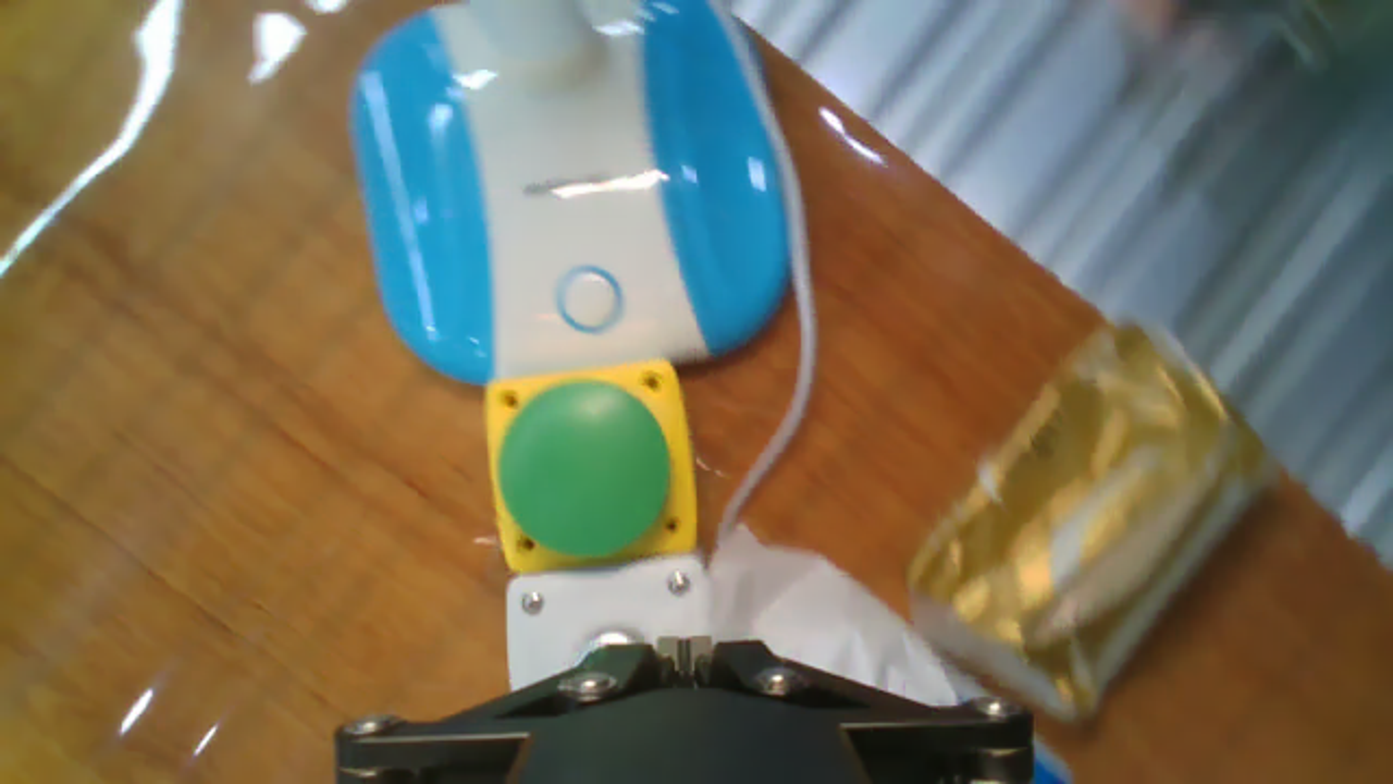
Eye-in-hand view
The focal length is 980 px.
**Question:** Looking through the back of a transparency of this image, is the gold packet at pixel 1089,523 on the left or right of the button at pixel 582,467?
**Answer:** left

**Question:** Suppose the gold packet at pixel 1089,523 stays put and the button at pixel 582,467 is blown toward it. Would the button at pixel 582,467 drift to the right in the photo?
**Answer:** yes

